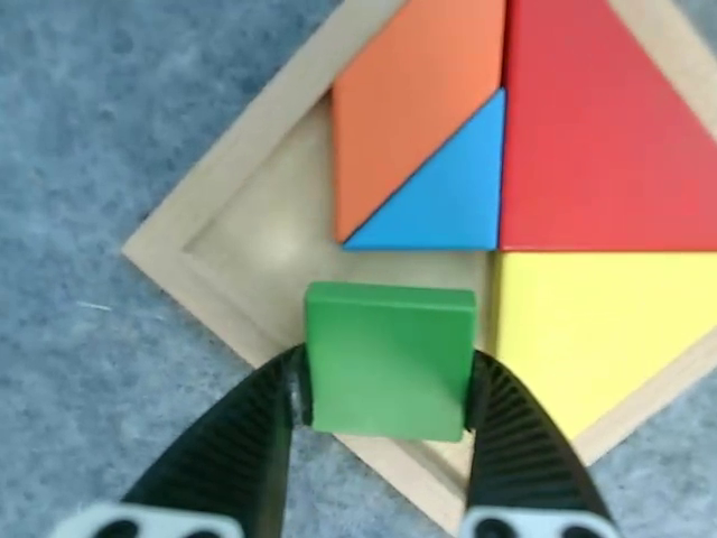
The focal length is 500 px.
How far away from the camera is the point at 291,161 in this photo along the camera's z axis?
0.380 feet

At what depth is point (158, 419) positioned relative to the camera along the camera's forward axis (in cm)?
13.6

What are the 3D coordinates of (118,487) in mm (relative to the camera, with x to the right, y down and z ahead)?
(-70, 60, 141)

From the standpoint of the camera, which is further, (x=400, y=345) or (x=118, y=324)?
(x=118, y=324)

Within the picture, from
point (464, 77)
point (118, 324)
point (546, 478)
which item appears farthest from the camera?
point (118, 324)

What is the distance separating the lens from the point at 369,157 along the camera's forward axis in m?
0.109

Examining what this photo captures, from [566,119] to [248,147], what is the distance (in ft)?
0.223

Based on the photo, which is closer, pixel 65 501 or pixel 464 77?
pixel 464 77

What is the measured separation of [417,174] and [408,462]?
0.074 meters

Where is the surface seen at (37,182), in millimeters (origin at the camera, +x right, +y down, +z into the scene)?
(-78, -20, 119)

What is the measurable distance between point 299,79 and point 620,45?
0.066 meters

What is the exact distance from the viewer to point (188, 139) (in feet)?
0.382

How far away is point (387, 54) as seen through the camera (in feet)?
0.339

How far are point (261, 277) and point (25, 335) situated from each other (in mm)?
63

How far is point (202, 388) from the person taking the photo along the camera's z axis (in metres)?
0.134

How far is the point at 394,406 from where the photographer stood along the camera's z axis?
0.373 feet

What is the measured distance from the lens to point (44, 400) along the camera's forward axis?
0.133m

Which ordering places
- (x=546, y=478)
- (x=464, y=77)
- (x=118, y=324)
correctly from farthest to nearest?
1. (x=118, y=324)
2. (x=464, y=77)
3. (x=546, y=478)

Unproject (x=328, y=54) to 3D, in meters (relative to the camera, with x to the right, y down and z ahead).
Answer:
(-0.009, -0.044, 0.104)

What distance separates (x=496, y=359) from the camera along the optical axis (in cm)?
12.2

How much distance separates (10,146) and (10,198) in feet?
0.040

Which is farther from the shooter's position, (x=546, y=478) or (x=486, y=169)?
(x=486, y=169)
